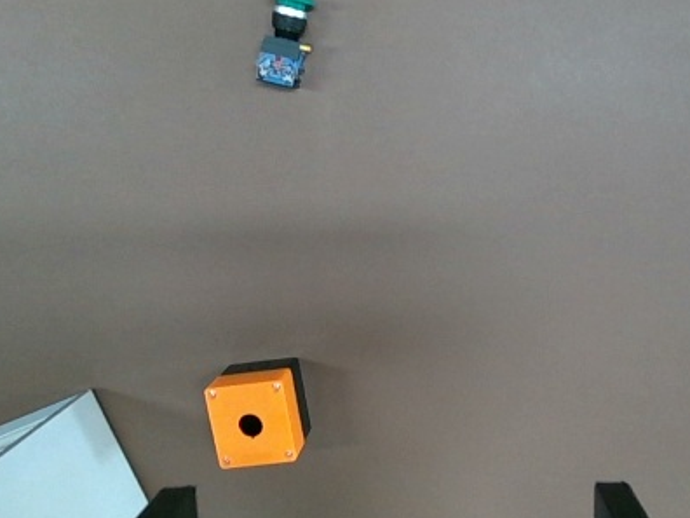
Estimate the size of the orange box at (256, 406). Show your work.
Actual size ~ 9.6 cm
Opposite edges: (251, 362), (264, 464)
Size in pixels = sqrt((264 - 251)**2 + (464 - 362)**2) = 103 px
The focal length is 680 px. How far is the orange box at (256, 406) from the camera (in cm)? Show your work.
Distance from the camera = focal length * actual size / size in pixels = 680 * 9.6 / 103 = 63.4 cm
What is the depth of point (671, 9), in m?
0.589
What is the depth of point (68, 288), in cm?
65.1
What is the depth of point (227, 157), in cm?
62.4
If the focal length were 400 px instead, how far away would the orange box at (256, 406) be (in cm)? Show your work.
Distance from the camera = focal length * actual size / size in pixels = 400 * 9.6 / 103 = 37.3 cm
